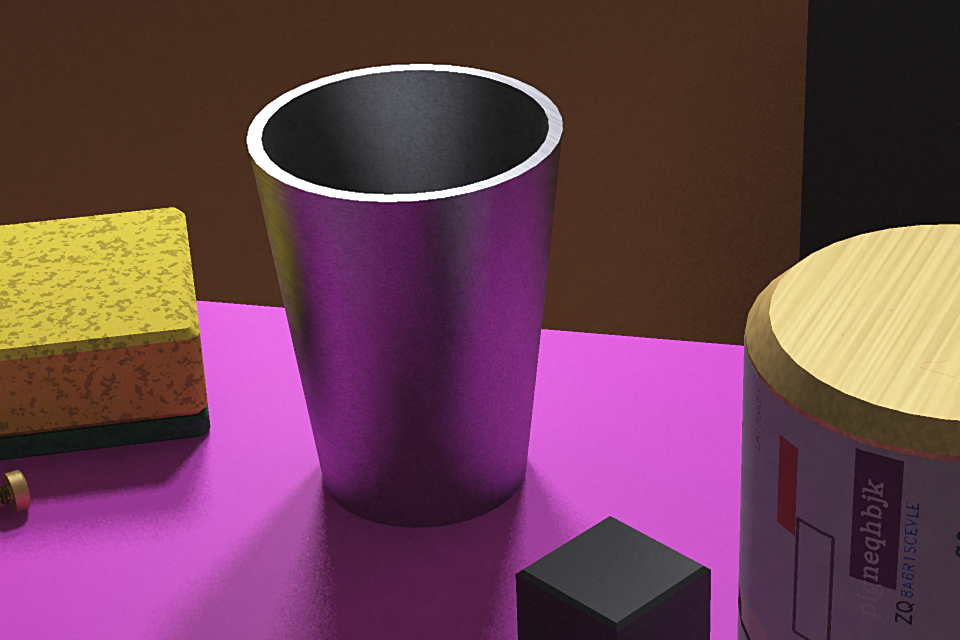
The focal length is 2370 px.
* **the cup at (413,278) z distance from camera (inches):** 19.7
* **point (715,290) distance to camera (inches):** 75.5
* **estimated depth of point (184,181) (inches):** 83.6
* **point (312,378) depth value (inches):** 20.9
